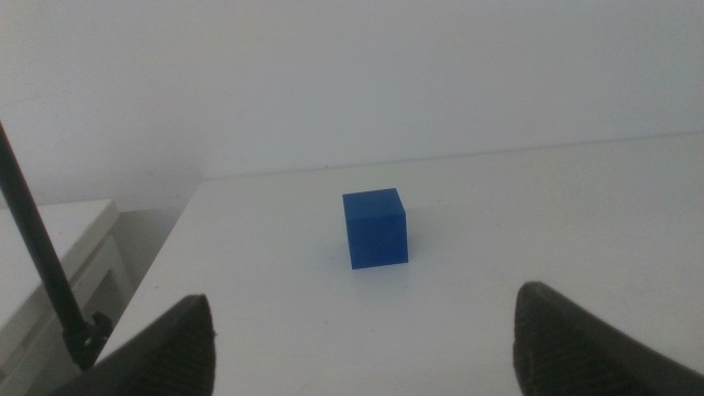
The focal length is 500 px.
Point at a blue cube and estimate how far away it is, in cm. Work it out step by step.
Pixel: (375, 228)
Opposite edges: (371, 190), (381, 265)
Span in pixels = √((381 - 371)² + (265 - 190)²) = 76 px
Actual span ≈ 6.8 cm
Depth = focal length · actual span / span in pixels = 500 · 6.8 / 76 = 44.7 cm
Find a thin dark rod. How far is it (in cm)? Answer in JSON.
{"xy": [40, 248], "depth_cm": 40.8}
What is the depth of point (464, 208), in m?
0.52
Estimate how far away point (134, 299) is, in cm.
43.6
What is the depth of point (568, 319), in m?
0.10
